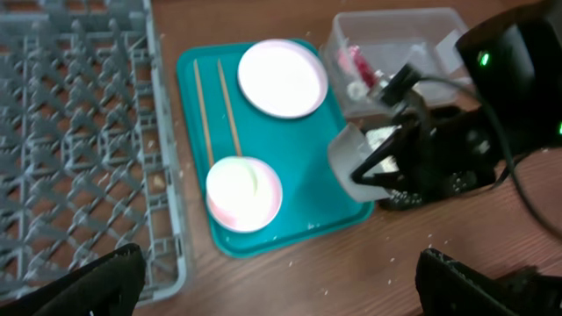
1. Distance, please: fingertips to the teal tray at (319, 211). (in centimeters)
Around 43.7 cm to the teal tray at (319, 211).
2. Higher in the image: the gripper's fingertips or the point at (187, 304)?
The gripper's fingertips are higher in the image.
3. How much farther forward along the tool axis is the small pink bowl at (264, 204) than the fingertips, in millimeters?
About 308 mm along the axis.
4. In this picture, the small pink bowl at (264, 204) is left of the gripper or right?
I'm going with left.
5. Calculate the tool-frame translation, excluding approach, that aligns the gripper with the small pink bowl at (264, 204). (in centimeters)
Move the gripper 2.7 cm to the left and 19.6 cm down.
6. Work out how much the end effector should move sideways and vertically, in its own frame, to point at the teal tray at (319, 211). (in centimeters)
The alignment correction needed for the teal tray at (319, 211) in the gripper's frame is 6.8 cm to the right and 24.3 cm down.
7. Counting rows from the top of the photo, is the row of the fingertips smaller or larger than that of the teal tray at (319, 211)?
The row number is larger for the fingertips.
